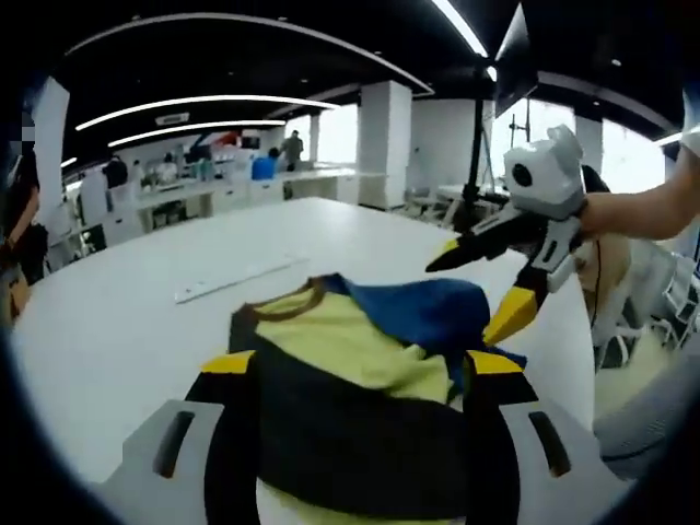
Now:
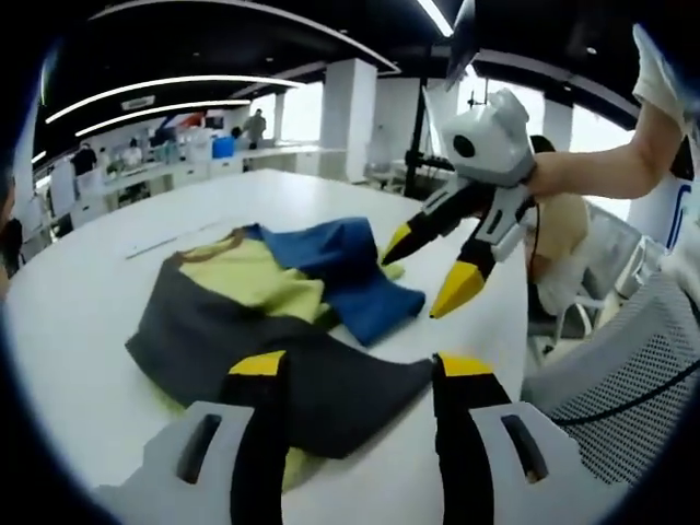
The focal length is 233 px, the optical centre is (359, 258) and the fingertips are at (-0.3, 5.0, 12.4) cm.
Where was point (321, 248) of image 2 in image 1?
[425, 314]
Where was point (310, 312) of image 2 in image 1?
[441, 394]
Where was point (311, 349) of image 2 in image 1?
[444, 435]
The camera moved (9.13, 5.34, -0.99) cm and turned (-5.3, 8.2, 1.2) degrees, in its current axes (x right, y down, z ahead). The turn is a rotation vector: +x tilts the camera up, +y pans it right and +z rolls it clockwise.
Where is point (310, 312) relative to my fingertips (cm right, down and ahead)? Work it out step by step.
In image 1: (441, 394)
Lens distortion: too large to triangulate
Estimated depth ≈ 19.6 cm
Right of the camera ≈ -4.3 cm
Down from the camera ≈ 4.7 cm
Offset = (right, down, depth) − fingertips = (-4.3, 4.7, 19.6) − (-0.3, 5.0, 12.4) = (-4.0, -0.3, 7.2) cm
Is that point where the fingertips would close? no
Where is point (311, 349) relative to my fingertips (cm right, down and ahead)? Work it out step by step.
In image 1: (444, 435)
Lens distortion: too large to triangulate
Estimated depth ≈ 16.8 cm
Right of the camera ≈ -3.8 cm
Down from the camera ≈ 7.1 cm
Offset = (right, down, depth) − fingertips = (-3.8, 7.1, 16.8) − (-0.3, 5.0, 12.4) = (-3.5, 2.1, 4.4) cm
Is that point where the fingertips would close? no
